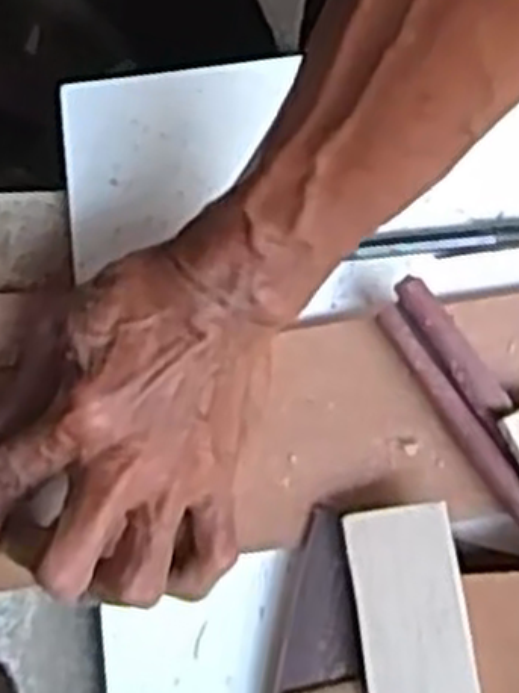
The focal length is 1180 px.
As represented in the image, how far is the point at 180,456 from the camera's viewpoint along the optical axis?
44.2 cm

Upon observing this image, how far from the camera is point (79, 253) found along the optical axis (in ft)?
1.636

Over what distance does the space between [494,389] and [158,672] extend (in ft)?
0.548

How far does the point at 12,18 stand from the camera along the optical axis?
111.7 cm

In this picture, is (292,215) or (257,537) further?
(257,537)

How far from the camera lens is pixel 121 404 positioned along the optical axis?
0.425m

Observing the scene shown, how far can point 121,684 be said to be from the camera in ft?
1.550

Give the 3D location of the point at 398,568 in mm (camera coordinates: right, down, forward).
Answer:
(51, 79, 452)

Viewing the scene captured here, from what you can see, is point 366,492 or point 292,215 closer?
point 292,215

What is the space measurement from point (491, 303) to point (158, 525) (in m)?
0.159

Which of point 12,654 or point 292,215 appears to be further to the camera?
point 12,654

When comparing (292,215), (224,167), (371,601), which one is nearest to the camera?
(292,215)

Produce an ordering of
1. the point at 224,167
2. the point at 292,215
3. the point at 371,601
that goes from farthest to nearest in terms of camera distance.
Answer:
the point at 224,167
the point at 371,601
the point at 292,215

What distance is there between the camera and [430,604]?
1.474ft

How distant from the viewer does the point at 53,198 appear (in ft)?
1.700

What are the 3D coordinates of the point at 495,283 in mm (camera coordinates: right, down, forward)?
(98, -27, 493)

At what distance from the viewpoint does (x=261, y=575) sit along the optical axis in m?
0.474

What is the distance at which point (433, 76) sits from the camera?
0.336 meters

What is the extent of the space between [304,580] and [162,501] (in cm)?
6.6

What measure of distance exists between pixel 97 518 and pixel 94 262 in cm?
11.9

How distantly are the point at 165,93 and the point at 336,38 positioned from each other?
6.68 inches

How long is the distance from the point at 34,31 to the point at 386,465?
79.1 cm

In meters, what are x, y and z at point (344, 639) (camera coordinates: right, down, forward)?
(0.031, 0.107, 0.462)
